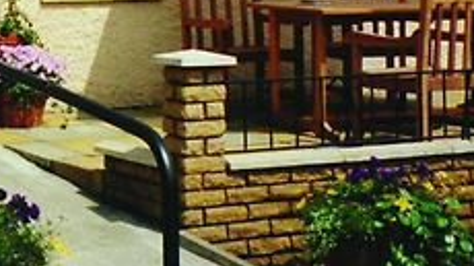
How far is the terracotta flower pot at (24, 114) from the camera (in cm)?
993.0
